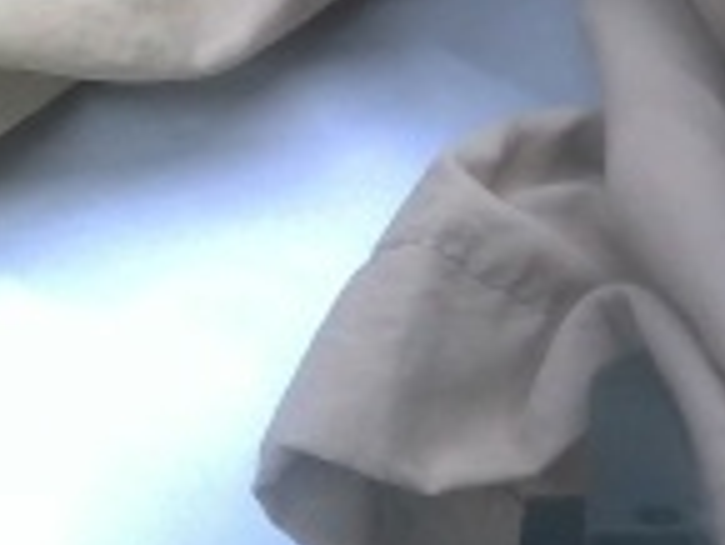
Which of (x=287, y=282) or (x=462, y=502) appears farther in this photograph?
(x=287, y=282)

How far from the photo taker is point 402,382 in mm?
100

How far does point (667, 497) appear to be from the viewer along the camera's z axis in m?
0.08

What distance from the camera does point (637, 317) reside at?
96mm

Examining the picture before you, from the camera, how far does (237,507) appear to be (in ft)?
0.46

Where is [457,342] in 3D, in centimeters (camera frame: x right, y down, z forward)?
(0.9, 0.7, 10.3)

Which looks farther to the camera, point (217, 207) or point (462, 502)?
point (217, 207)

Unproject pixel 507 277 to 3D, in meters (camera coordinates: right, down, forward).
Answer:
(0.014, 0.000, 0.105)

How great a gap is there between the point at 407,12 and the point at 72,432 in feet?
0.29

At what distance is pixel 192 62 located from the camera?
169 mm

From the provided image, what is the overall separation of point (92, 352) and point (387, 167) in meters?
0.05

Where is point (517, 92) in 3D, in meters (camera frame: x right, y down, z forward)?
(0.025, -0.029, 0.177)

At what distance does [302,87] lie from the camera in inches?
7.04

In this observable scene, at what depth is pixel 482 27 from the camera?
18.5 cm

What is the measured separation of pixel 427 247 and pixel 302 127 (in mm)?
72

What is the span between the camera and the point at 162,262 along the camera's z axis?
16.1 cm

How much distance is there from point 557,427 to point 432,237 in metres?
0.02

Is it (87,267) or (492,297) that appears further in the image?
(87,267)

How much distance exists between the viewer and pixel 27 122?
0.18 m

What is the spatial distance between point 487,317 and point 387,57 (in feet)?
0.28

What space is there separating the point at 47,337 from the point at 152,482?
2.6cm
